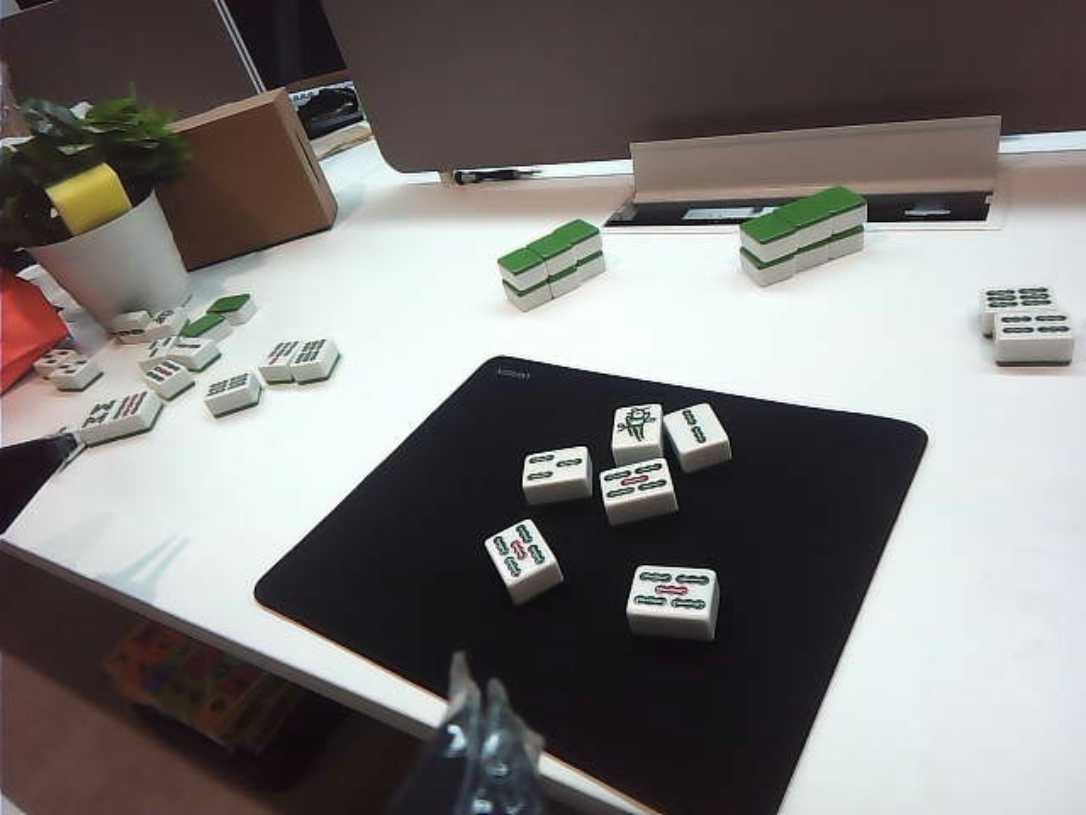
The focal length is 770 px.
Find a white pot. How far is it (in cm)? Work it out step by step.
Position in the image: (123, 267)
Endpoints: (94, 229), (130, 310)
Apparent size = sqrt((130 - 94)**2 + (310 - 229)**2) = 89 px
Physical size ~ 10.4 cm
Distance = focal length * physical size / apparent size = 770 * 10.4 / 89 = 90.0 cm
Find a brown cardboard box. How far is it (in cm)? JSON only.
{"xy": [248, 175], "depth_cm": 103.0}
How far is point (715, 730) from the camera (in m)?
0.363
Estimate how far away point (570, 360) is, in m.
0.652
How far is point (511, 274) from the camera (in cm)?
72.9
